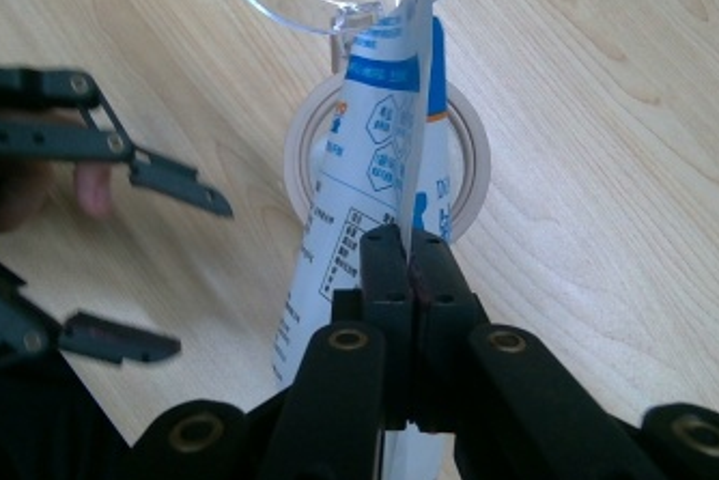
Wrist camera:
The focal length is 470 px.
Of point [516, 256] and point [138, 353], point [516, 256] is lower.
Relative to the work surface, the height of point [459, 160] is three inches.
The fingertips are six inches off the work surface.
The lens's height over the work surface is ten inches.
